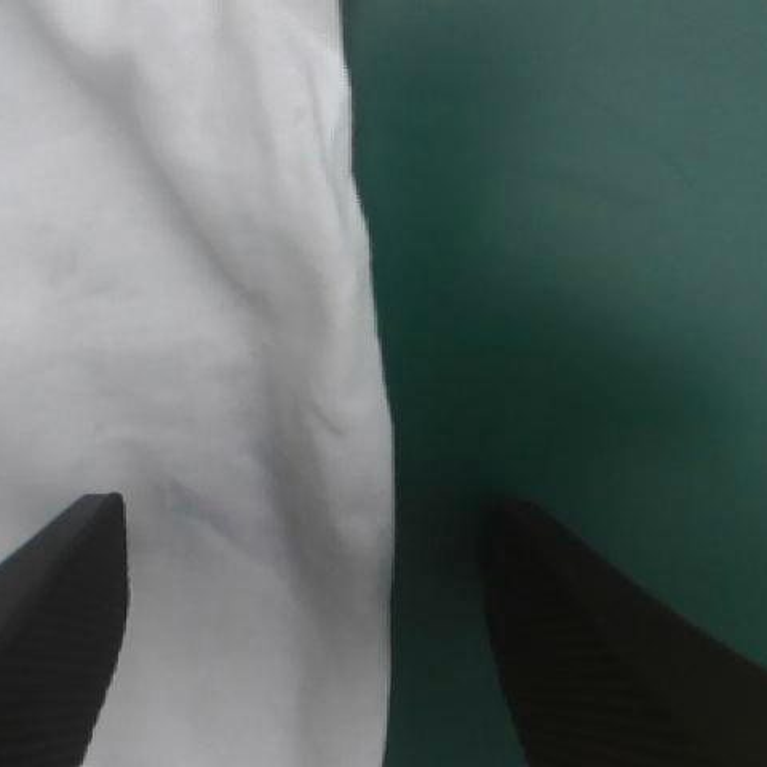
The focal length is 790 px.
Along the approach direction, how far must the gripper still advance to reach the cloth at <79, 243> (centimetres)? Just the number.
1.1
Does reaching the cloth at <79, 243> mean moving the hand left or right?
left
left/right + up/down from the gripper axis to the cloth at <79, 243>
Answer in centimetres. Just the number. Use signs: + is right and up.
[-3.4, 4.6]
